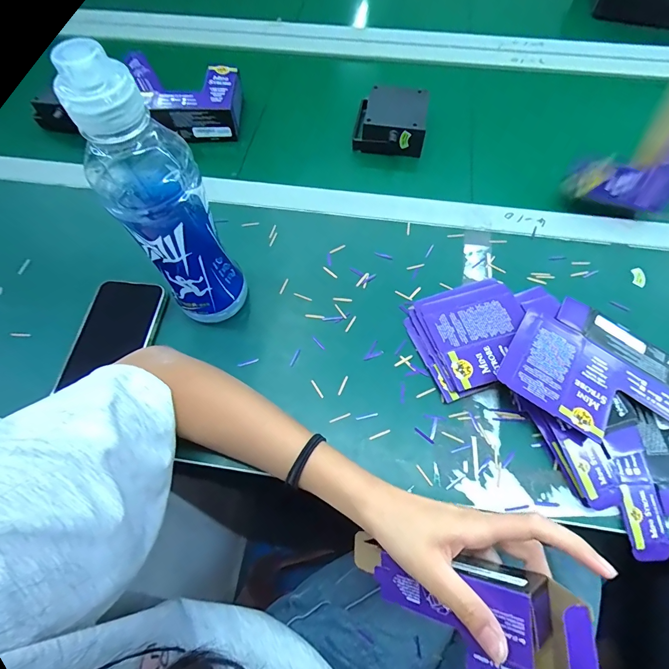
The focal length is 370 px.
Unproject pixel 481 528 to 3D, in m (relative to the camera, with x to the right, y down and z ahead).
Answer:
(0.095, 0.125, 0.242)

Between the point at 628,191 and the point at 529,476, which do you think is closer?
the point at 529,476

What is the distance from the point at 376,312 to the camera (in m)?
0.393

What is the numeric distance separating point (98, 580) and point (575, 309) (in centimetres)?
43.6

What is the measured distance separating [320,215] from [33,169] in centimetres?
40.2

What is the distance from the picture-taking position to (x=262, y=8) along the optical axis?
2.623 ft

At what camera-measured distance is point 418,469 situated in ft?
1.067

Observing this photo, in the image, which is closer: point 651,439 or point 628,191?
point 651,439

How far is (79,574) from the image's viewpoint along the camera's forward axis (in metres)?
0.203

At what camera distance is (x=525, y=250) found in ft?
1.384

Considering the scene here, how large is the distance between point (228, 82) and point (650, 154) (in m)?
0.527

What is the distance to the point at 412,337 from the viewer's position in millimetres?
374

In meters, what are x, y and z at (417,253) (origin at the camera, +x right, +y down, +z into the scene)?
(0.094, -0.092, 0.423)

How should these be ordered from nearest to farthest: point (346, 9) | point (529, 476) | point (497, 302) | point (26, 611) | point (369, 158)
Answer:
point (26, 611) < point (529, 476) < point (497, 302) < point (369, 158) < point (346, 9)

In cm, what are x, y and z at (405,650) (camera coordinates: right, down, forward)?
(7.4, 32.9, 38.9)

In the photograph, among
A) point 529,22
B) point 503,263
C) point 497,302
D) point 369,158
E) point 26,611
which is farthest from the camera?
point 529,22

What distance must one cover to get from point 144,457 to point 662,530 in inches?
15.85

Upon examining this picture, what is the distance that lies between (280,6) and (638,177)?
894 mm

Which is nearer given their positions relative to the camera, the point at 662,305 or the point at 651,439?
the point at 651,439

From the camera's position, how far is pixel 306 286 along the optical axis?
15.94 inches

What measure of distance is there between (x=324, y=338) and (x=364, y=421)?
0.305ft

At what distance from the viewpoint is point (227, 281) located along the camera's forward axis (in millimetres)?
352

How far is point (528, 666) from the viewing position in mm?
211
